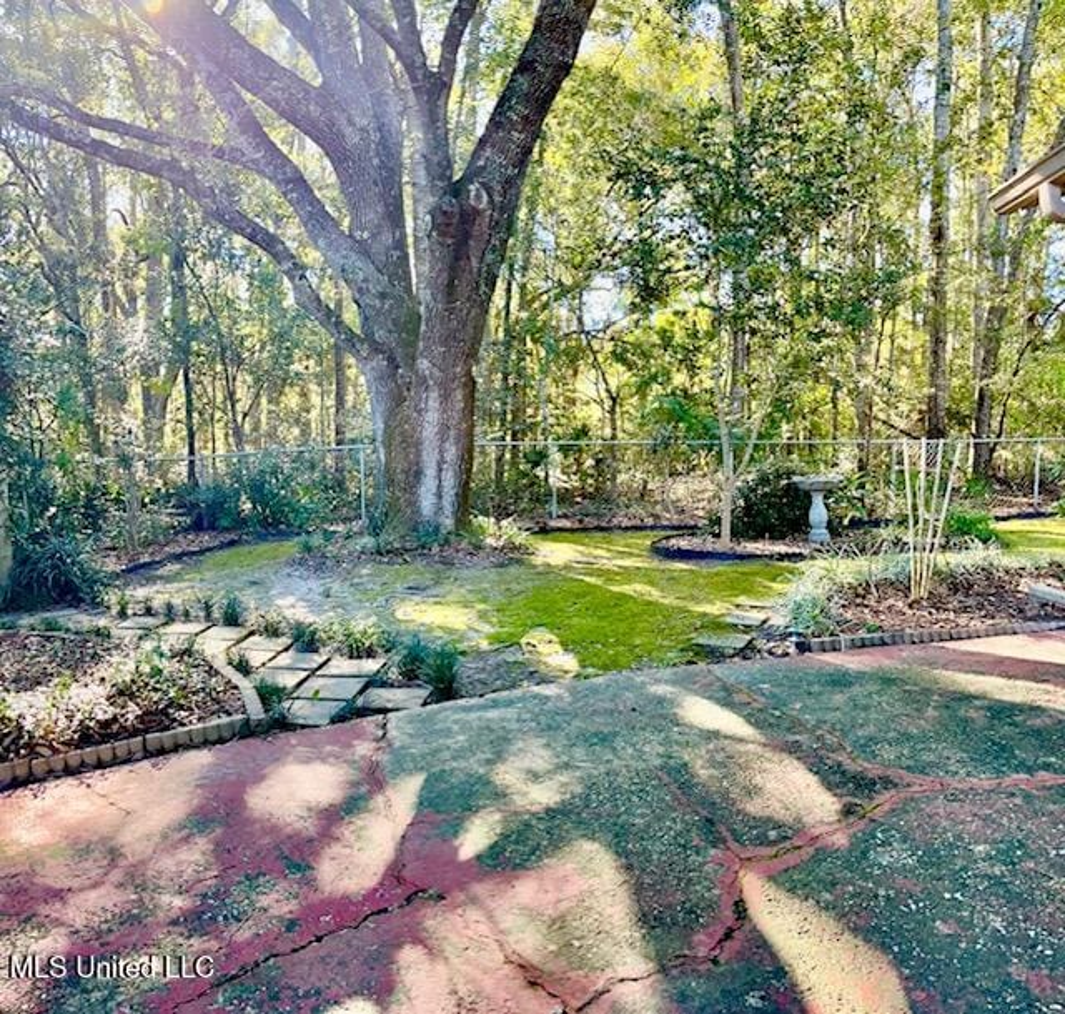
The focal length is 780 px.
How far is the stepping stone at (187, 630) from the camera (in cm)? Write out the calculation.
Edge pixels: (160, 629), (207, 629)
Actual span ≈ 26.9 cm
Apparent span = 207 - 160 = 47 px
Depth = focal length * actual span / apparent span = 780 * 26.9 / 47 = 446.4 cm
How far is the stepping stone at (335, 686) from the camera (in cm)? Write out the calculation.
Edge pixels: (293, 695), (368, 678)
Actual span ≈ 34.9 cm
Apparent span = sqrt((368 - 293)^2 + (695 - 678)^2) = 77 px
Depth = focal length * actual span / apparent span = 780 * 34.9 / 77 = 353.5 cm
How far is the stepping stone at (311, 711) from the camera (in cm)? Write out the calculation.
Edge pixels: (284, 705), (345, 707)
Actual span ≈ 25.4 cm
Apparent span = sqrt((345 - 284)^2 + (707 - 705)^2) = 61 px
Depth = focal length * actual span / apparent span = 780 * 25.4 / 61 = 324.8 cm
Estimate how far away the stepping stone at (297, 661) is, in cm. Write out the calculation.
Edge pixels: (265, 667), (328, 655)
Actual span ≈ 31.8 cm
Apparent span = sqrt((328 - 265)^2 + (667 - 655)^2) = 64 px
Depth = focal length * actual span / apparent span = 780 * 31.8 / 64 = 387.6 cm
